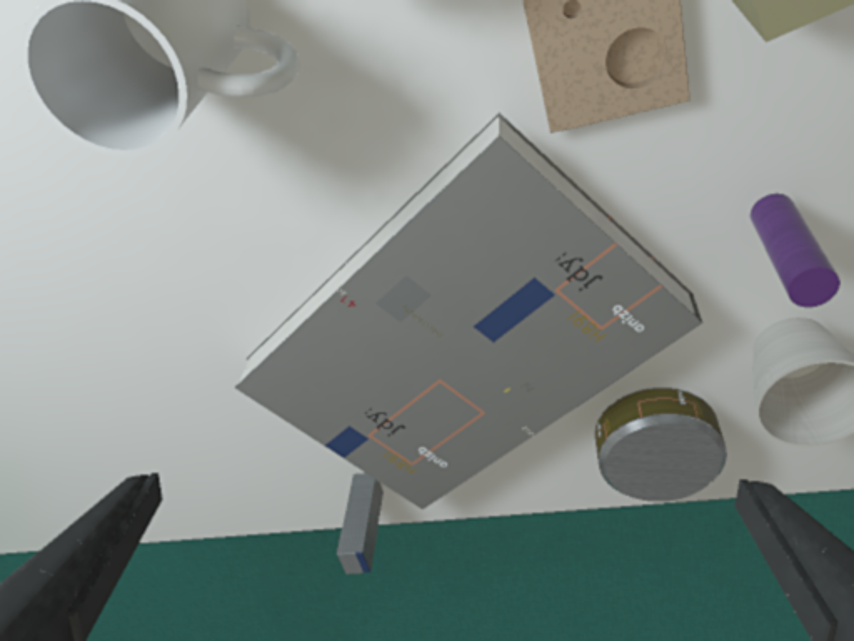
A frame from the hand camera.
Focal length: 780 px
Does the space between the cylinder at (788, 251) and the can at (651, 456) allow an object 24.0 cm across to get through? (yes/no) no
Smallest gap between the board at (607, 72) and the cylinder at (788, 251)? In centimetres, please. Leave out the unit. 8.0
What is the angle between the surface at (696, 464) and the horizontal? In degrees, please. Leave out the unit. 0
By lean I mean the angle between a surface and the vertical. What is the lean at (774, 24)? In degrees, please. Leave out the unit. 90
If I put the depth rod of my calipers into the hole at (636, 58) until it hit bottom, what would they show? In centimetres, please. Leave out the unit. 0.8
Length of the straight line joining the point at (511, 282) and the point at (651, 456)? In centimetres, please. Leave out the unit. 16.8
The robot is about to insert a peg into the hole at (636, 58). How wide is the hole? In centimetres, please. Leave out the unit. 3.1
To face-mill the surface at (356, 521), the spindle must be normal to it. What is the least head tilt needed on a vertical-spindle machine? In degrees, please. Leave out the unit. 90
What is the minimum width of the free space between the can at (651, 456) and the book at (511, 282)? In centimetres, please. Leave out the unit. 3.3
